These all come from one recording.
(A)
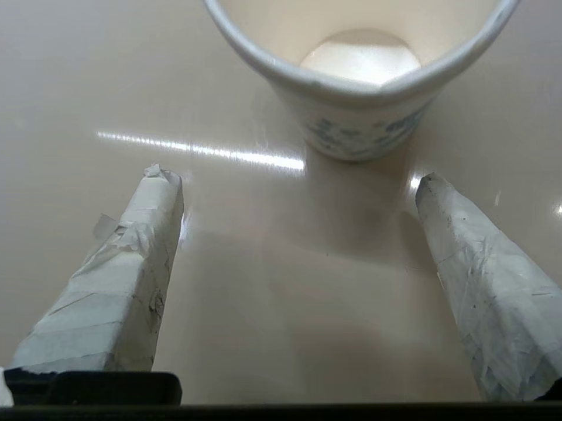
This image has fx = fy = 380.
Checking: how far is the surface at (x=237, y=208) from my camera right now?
0.160 m
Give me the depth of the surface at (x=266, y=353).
0.149 m
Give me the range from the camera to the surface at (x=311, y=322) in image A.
0.146 m
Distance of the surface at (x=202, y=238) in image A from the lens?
0.162 m
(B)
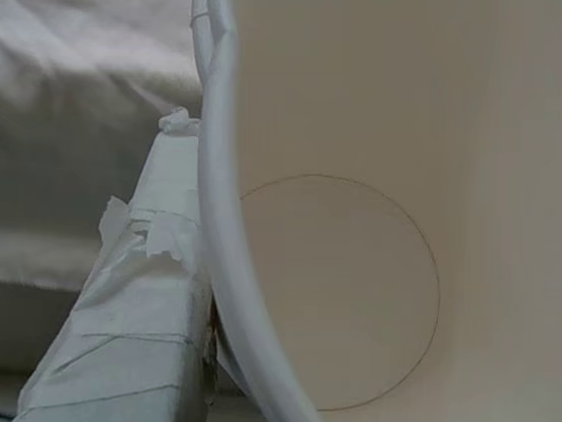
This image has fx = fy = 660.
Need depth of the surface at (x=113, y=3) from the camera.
0.647 m
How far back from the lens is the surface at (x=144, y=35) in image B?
0.645 m
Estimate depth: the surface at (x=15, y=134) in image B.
0.676 m
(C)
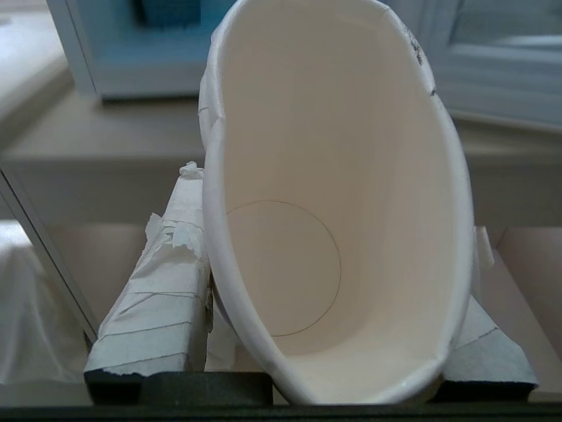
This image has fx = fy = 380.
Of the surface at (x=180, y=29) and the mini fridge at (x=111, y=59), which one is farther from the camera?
The surface at (x=180, y=29)
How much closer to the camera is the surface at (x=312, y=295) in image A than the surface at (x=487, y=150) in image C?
0.237 m
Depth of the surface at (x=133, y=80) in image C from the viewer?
0.447 m
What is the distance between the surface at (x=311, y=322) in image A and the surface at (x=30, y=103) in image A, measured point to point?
0.183 m
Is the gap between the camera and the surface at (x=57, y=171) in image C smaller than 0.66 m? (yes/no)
Yes
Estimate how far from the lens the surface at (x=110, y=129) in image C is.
0.428 m
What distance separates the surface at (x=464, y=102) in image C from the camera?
0.380 m
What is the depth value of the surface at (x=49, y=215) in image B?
0.725 m
